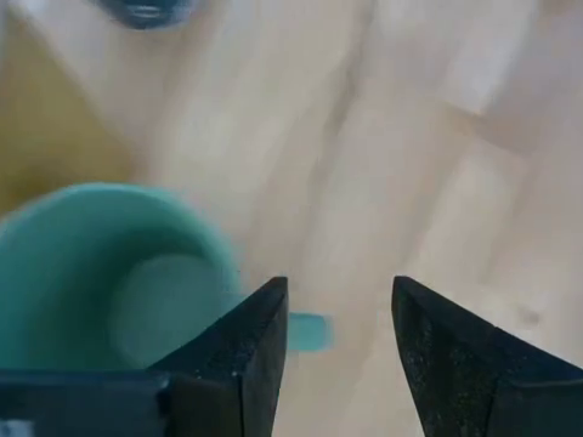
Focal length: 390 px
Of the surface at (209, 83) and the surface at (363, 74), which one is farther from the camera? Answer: The surface at (363, 74)
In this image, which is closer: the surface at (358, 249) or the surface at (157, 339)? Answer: The surface at (157, 339)
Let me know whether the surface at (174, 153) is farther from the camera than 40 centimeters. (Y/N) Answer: N
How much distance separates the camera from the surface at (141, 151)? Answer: About 23.3 centimeters
